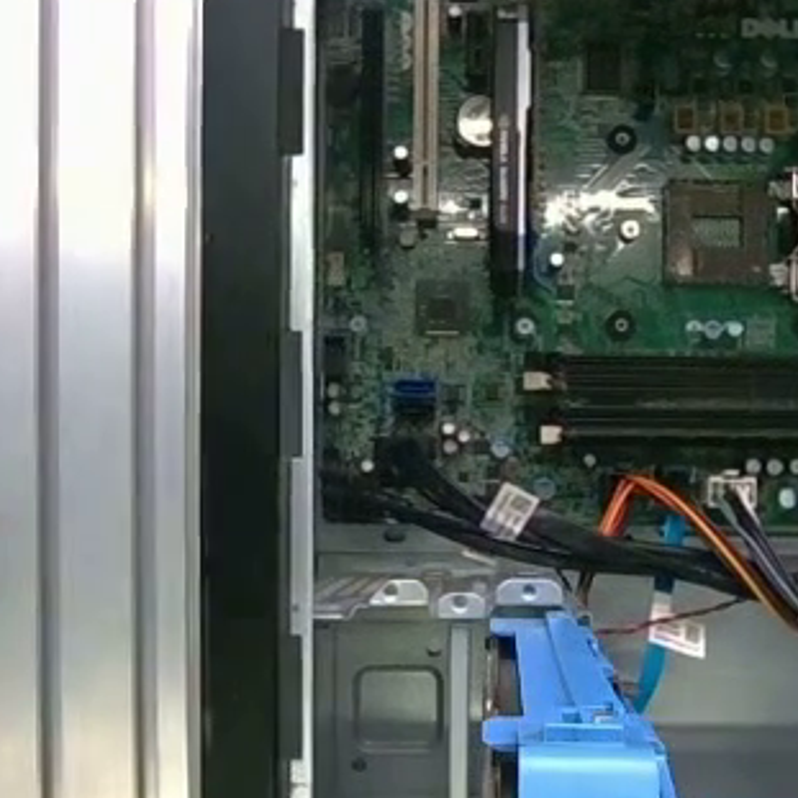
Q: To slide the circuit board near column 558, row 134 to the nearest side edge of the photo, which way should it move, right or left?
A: Right.
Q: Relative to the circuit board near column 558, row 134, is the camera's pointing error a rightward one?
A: No.
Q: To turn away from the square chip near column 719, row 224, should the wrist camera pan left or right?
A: Left.
